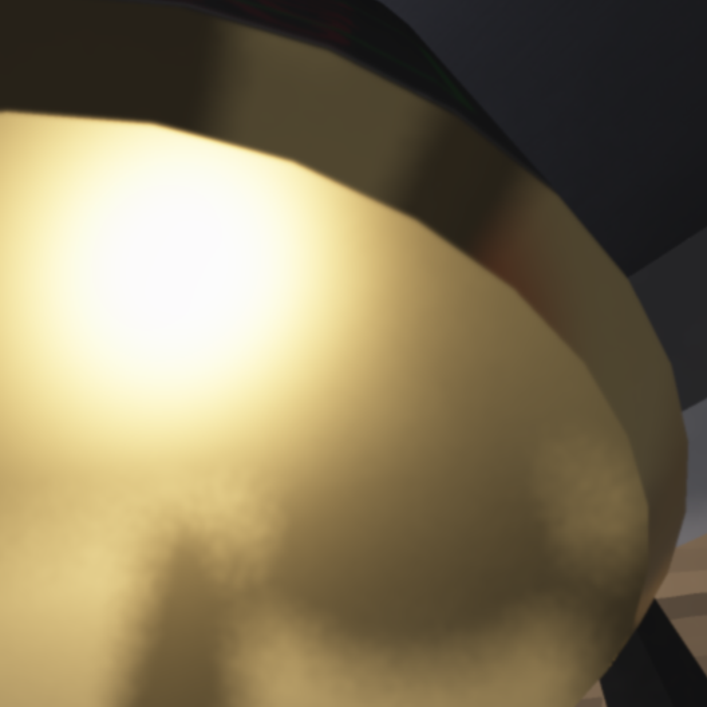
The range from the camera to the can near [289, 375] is 3.1 centimeters.
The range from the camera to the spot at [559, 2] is 11.7 centimeters.
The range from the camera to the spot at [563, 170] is 13.4 centimeters.
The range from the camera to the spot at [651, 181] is 13.6 centimeters.
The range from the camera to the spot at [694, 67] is 12.3 centimeters.
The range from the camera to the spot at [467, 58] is 12.2 centimeters.
